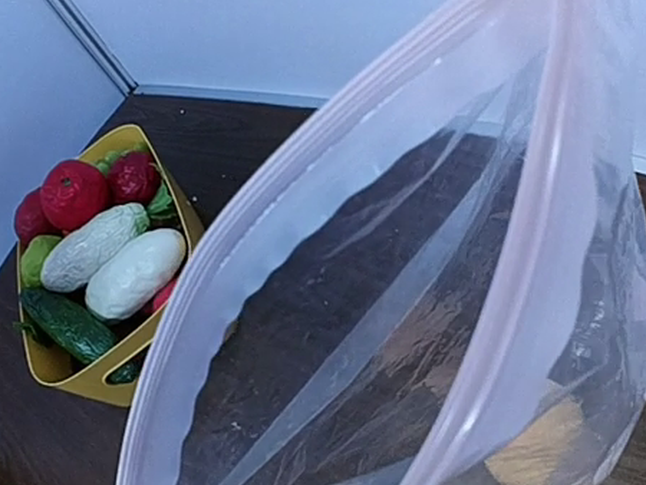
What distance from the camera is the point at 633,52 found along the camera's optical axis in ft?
1.139

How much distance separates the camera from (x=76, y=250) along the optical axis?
1.428 feet

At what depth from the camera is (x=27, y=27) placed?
0.706 metres

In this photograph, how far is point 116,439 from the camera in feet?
1.503

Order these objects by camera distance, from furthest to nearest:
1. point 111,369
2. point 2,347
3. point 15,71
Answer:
point 15,71 > point 2,347 > point 111,369

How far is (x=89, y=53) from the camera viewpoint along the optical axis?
0.825 m

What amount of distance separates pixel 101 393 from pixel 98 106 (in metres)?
0.666

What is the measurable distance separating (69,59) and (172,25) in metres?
0.278

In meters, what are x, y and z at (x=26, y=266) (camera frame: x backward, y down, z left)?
(-0.457, 0.023, 0.318)

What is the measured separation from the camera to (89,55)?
82.8 centimetres

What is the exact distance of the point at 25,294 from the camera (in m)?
0.442

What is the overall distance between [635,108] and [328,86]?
1.277 feet

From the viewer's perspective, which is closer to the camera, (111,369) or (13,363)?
(111,369)

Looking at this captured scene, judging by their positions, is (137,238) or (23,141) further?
(23,141)

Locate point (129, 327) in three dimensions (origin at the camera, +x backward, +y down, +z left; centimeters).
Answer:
(-44.9, 8.3, 19.0)

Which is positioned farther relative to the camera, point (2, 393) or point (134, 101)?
point (134, 101)

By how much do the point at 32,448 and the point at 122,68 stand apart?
2.337 ft

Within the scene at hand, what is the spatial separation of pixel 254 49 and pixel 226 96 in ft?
0.363

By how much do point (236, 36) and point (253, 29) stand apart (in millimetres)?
43

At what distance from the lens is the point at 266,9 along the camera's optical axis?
0.556 meters

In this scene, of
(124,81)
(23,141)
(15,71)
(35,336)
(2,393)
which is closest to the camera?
(35,336)

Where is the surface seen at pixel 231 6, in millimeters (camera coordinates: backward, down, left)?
(-580, -309, 119)

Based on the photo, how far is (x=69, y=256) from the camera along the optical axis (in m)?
0.433
